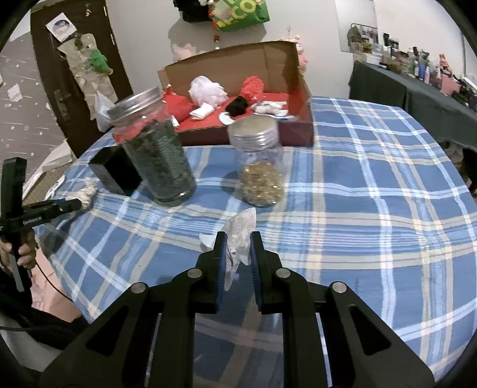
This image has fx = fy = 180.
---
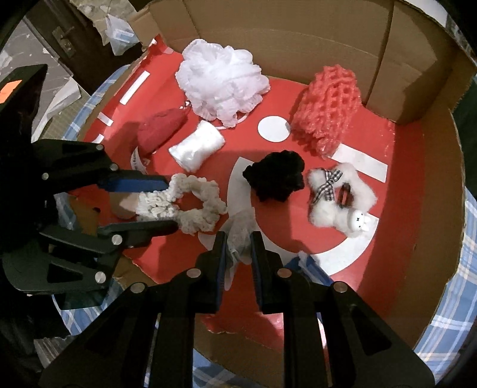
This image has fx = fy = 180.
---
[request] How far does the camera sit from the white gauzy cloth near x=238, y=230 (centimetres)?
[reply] approx. 11.8 centimeters
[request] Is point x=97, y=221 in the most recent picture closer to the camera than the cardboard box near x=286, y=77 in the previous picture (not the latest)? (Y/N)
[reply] Y
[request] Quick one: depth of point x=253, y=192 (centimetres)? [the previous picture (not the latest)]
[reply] approx. 17.3 centimeters
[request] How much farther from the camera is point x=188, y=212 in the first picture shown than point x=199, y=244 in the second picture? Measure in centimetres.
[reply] 4.5 centimeters
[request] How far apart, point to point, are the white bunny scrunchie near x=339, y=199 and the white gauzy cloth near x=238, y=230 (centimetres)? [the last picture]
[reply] approx. 8.0 centimeters
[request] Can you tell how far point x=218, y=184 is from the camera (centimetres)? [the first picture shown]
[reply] approx. 21.4 centimeters
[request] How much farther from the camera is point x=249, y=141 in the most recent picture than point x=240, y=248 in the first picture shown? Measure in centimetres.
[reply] 6.0 centimeters
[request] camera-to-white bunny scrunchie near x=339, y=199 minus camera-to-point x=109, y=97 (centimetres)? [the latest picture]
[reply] approx. -5.0 centimeters
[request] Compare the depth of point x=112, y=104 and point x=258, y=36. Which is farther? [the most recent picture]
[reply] point x=112, y=104
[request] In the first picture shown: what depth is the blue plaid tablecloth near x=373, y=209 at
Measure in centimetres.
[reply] approx. 13.6 centimeters
